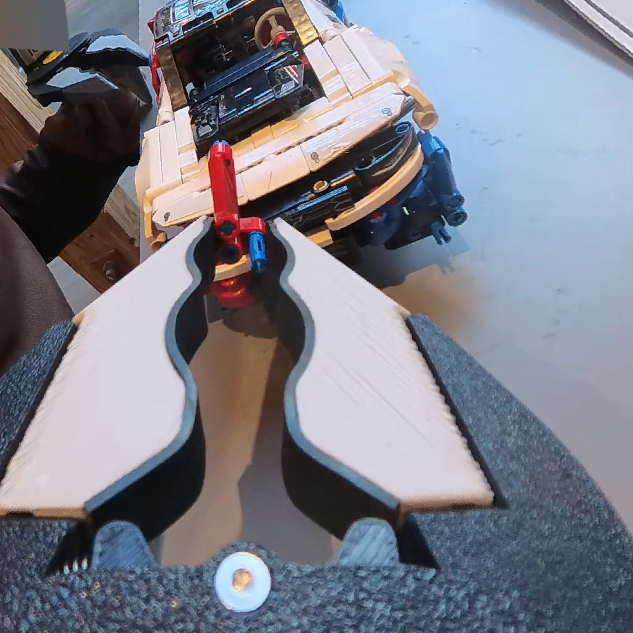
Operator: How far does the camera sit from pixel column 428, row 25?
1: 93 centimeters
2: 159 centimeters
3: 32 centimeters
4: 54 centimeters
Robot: 3
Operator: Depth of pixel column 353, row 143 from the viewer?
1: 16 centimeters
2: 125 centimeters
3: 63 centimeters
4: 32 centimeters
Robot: 1
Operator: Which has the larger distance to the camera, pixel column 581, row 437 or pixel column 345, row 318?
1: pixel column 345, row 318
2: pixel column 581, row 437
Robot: 2
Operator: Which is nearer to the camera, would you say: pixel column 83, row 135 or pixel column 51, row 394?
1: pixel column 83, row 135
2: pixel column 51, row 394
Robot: 2
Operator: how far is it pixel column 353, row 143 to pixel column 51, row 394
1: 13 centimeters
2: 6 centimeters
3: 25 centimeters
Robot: 1
